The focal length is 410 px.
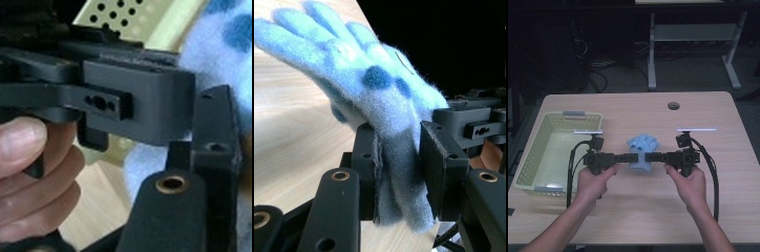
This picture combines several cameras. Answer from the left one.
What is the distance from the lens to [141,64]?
0.13 meters

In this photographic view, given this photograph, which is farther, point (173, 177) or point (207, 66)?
point (207, 66)

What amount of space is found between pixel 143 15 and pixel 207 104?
39.5 centimetres

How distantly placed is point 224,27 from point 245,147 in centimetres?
2.9

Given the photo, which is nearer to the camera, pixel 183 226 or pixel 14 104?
pixel 183 226

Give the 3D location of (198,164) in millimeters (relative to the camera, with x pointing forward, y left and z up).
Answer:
(71, -13, -7)

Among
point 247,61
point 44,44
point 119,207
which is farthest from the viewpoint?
point 119,207

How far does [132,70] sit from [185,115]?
0.82 inches

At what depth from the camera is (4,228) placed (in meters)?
0.20

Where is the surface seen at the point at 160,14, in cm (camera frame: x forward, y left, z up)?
(46.7, -4.0, 13.0)

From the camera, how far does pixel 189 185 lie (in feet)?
0.21

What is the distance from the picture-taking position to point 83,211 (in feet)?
1.45

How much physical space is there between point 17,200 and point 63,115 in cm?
6.5

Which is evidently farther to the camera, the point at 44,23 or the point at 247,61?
the point at 44,23

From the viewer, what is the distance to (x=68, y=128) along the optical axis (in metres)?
0.19

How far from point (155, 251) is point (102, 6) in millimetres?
439

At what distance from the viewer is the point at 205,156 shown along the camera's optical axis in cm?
7.0

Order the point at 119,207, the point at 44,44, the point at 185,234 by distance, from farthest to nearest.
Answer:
the point at 119,207, the point at 44,44, the point at 185,234

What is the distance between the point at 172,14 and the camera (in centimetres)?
46.0

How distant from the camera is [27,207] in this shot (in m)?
0.20

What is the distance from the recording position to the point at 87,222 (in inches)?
16.75

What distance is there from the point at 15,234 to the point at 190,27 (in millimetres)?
156

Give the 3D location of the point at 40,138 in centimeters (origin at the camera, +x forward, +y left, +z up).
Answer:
(15.5, 2.9, -0.4)
